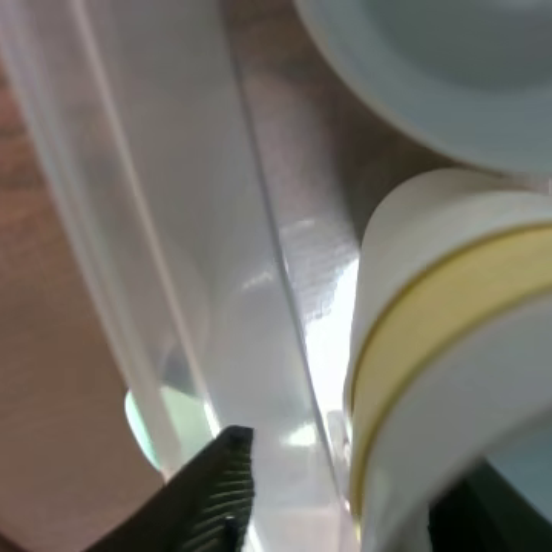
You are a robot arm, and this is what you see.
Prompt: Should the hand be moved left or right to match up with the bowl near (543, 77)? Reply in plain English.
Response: Confirmed: right.

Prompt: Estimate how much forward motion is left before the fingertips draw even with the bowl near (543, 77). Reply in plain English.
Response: About 0.099 meters, forward only.

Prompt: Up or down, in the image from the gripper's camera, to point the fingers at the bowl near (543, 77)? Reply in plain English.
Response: It's up.

